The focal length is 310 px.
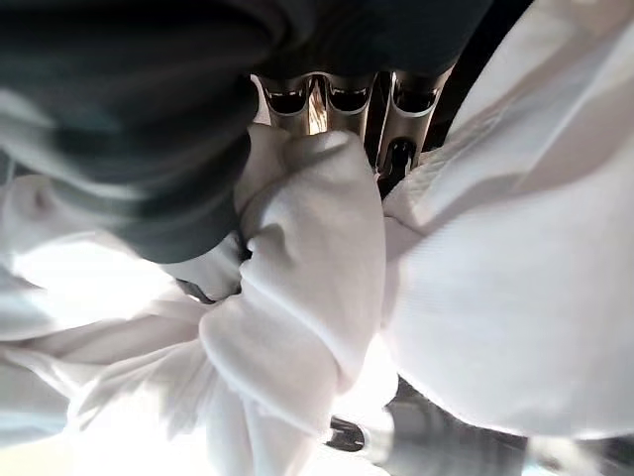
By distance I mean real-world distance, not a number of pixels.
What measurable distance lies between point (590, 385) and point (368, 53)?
12.7 cm

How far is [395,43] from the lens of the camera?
0.07 meters

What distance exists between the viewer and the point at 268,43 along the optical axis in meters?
0.06

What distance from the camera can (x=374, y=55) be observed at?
0.236ft

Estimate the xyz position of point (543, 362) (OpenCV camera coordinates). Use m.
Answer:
(0.082, 0.037, 0.106)

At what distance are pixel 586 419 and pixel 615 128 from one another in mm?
96

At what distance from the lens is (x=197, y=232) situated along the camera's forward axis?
7.6 centimetres

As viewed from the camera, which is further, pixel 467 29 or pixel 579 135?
pixel 579 135

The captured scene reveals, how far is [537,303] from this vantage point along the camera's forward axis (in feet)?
0.33

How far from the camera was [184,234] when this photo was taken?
0.08 metres

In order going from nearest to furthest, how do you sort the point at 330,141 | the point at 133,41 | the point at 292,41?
the point at 133,41 < the point at 292,41 < the point at 330,141

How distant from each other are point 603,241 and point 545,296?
0.02m

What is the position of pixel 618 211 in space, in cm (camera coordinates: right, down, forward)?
(9.5, -1.2, 9.3)

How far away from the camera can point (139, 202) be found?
0.218ft

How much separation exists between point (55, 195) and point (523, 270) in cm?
12.7

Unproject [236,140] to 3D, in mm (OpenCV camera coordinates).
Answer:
(-14, -25, 68)

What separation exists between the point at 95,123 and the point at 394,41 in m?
0.06

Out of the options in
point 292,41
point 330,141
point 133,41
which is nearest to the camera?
point 133,41

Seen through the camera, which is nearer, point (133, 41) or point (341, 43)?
point (133, 41)

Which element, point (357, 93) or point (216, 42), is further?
point (357, 93)

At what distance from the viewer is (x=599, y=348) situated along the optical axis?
10.3 cm

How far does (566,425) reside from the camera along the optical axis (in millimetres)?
108
